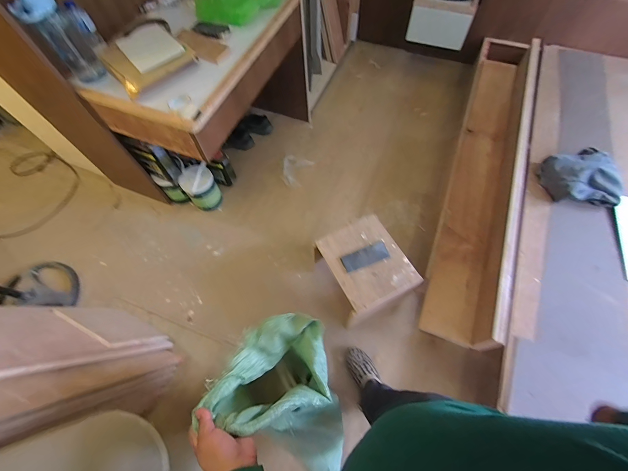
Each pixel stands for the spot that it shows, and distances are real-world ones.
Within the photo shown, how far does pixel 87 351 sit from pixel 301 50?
1.60 metres

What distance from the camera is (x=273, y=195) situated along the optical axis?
1661 millimetres

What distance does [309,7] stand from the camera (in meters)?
1.63

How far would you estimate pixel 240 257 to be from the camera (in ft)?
4.96

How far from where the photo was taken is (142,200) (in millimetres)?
1638

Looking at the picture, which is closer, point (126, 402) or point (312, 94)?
point (126, 402)

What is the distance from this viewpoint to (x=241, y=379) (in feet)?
2.04

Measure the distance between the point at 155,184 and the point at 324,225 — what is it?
0.92 metres

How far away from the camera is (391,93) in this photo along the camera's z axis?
182.6 cm

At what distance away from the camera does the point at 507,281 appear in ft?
3.28

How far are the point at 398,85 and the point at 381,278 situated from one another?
1.32 meters

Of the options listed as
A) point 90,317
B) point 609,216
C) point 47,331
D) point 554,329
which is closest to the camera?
point 47,331

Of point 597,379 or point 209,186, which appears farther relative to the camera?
point 209,186

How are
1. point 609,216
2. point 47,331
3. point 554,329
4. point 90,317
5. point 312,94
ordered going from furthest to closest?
point 312,94 → point 90,317 → point 609,216 → point 554,329 → point 47,331

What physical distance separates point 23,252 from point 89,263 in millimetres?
350

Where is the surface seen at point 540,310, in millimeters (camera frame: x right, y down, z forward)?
(842, 280, 1081)

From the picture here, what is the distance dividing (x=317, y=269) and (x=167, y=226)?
0.85m

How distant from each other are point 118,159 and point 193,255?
2.018ft

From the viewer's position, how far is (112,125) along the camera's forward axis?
3.776ft

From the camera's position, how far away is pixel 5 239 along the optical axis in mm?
1561

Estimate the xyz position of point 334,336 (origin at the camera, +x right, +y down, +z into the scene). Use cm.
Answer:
(9.4, 46.4, 133.0)

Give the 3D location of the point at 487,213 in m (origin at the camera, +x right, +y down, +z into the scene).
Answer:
(0.717, -0.090, 1.205)

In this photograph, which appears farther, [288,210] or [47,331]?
[288,210]
